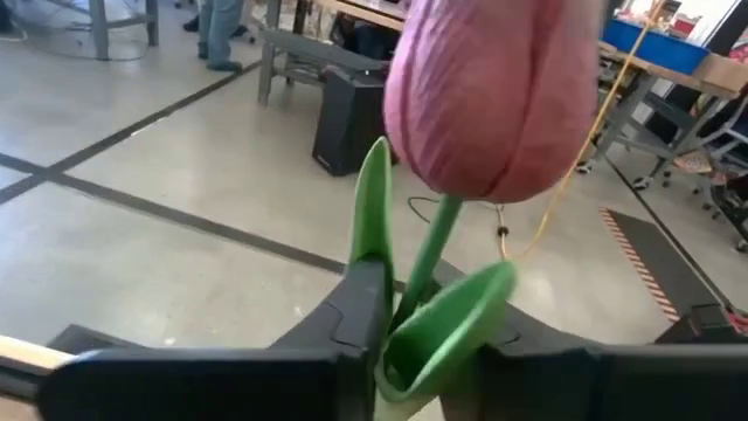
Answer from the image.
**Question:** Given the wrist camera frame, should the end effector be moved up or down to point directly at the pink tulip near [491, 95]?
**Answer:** Up.

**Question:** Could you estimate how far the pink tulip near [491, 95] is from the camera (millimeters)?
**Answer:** ~65 millimeters.

